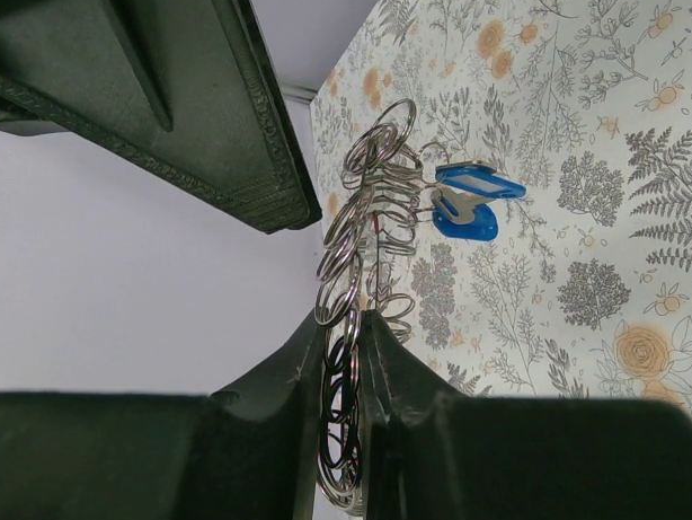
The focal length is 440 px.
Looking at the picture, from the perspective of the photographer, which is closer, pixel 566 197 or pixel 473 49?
pixel 566 197

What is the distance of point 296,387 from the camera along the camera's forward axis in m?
0.080

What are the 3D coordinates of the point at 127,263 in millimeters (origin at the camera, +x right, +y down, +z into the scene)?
(-349, 5, 701)

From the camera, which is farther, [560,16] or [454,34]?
[454,34]

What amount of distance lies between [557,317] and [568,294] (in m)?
0.023

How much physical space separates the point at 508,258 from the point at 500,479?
0.446 meters

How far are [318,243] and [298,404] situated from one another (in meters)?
0.810

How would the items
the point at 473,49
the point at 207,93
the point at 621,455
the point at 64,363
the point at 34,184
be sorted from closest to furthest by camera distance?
the point at 621,455, the point at 207,93, the point at 473,49, the point at 64,363, the point at 34,184

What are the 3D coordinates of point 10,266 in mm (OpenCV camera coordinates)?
(-481, 10, 627)

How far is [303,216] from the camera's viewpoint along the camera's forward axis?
10.7 centimetres

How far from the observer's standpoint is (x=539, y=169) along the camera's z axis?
1.375ft

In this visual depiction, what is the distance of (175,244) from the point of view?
2.452 ft

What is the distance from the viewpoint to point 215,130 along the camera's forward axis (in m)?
0.098

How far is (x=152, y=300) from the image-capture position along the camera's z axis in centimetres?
70.1

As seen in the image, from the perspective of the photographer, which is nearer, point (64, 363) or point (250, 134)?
point (250, 134)

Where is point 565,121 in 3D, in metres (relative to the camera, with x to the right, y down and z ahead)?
(0.201, -0.127, 0.397)

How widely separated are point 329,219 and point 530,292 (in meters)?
0.471

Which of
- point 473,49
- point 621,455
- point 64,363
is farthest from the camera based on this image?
point 64,363

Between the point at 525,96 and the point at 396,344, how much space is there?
1.362 feet

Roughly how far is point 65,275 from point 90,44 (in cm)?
67.4

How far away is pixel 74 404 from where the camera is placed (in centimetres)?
3.3

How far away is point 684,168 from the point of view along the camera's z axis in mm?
309

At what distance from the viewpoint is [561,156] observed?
1.308ft
